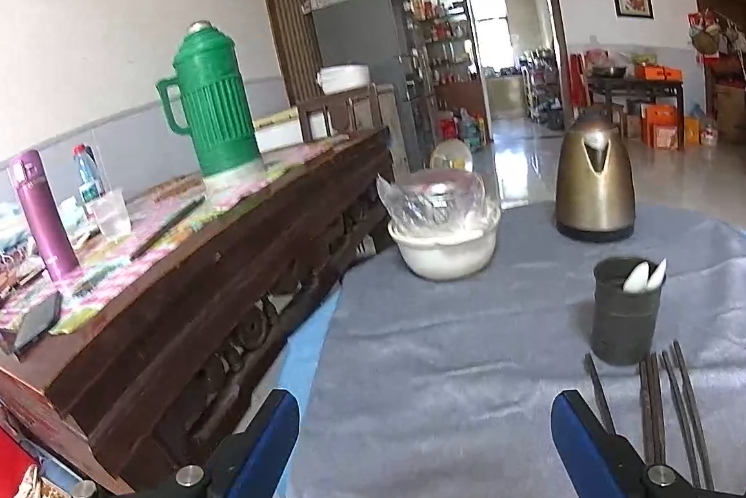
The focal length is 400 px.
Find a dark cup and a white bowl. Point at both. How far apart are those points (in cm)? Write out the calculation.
Dark cup: pixel (625, 318), depth: about 36.5 cm
White bowl: pixel (431, 259), depth: about 59.5 cm
Offset across the image: about 20.6 cm
Depth offset = 59.5 - 36.5 = 23.0 cm
Straight-line distance = sqrt(offset across the image^2 + depth offset^2) = sqrt(20.6^2 + 23.0^2) = 30.9 cm
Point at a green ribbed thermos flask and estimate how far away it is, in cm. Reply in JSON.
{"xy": [209, 82], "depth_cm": 55.2}
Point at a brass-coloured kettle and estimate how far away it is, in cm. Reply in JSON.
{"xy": [596, 181], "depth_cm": 59.7}
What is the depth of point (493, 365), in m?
0.44
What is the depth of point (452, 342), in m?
0.49
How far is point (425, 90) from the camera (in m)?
3.34
